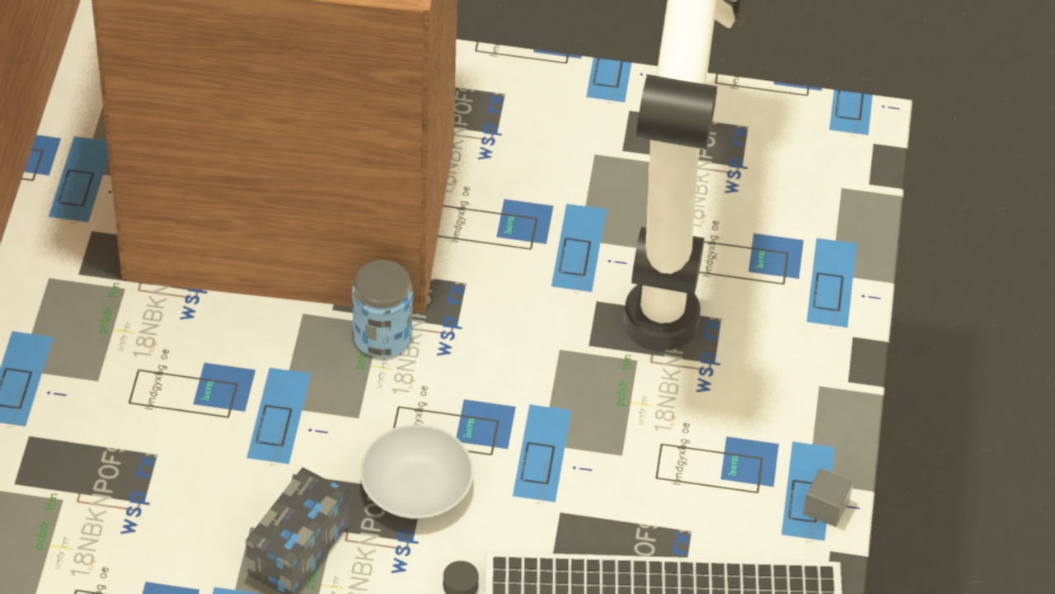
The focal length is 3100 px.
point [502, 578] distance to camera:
3.8 m
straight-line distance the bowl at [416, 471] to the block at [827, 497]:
0.5 m
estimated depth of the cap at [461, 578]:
3.7 m
